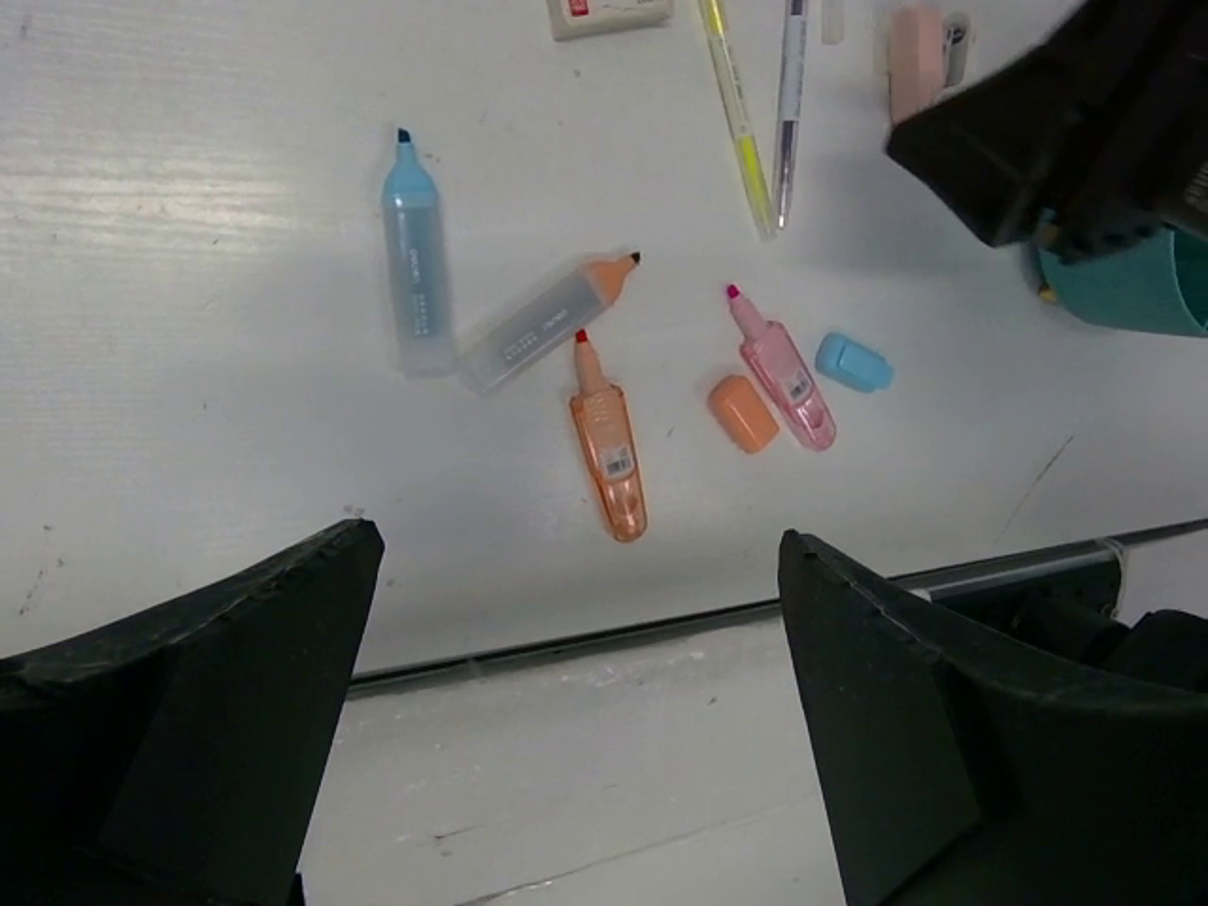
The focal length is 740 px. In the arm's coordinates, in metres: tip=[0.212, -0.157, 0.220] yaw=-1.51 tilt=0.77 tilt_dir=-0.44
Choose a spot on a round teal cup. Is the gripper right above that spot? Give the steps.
Round teal cup: pixel (1152, 287)
Where the gripper would land: (398, 401)
Gap right in the image ~ 0.389 m
Gap up in the image ~ 0.052 m
Image right, in the arm's axes = (cos(yaw), sin(yaw)) = (cos(-1.51), sin(-1.51)) = (0.061, -0.998)
Image up, in the arm's axes = (-sin(yaw), cos(yaw)) = (0.998, 0.061)
Move = gap right * image right + gap up * image up = 0.389 * (0.061, -0.998) + 0.052 * (0.998, 0.061) = (0.076, -0.385) m
Target = tip + move = (0.212, -0.157) + (0.076, -0.385) = (0.288, -0.542) m
Distance to move = sqrt(0.076**2 + (-0.385)**2) = 0.392 m
Lined up (within 0.02 m)? 0.392 >= 0.02, so no
